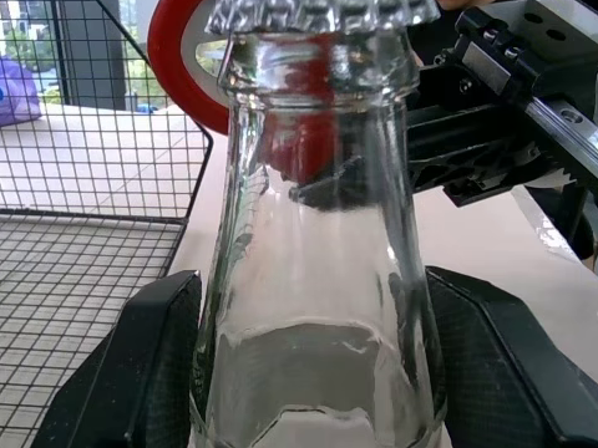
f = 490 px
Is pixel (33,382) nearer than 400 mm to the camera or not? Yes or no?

Yes

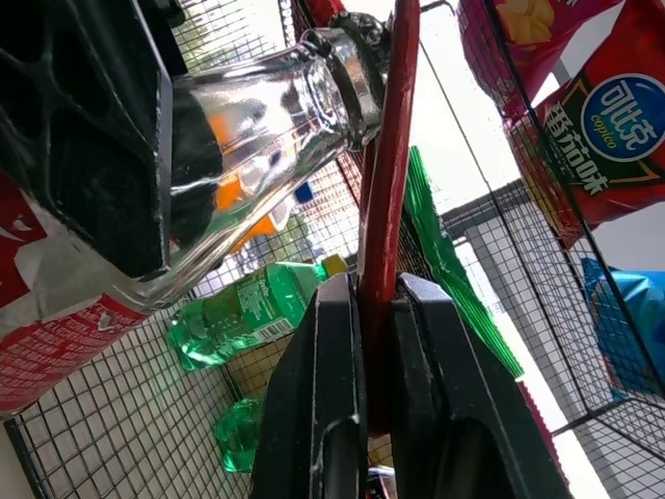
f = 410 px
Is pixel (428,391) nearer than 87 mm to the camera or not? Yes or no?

Yes

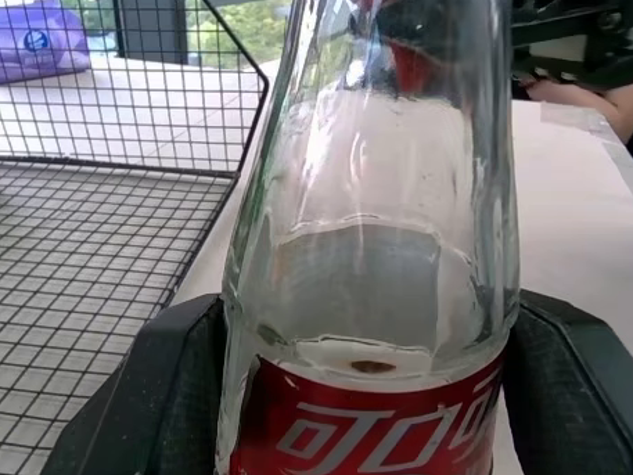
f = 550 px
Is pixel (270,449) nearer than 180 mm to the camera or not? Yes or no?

Yes

